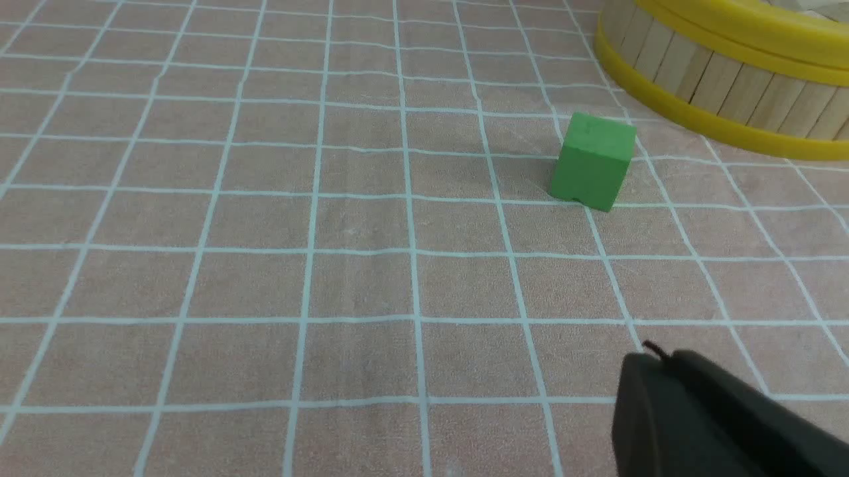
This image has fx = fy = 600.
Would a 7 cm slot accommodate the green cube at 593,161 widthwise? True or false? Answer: True.
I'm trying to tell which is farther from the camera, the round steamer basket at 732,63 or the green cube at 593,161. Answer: The round steamer basket.
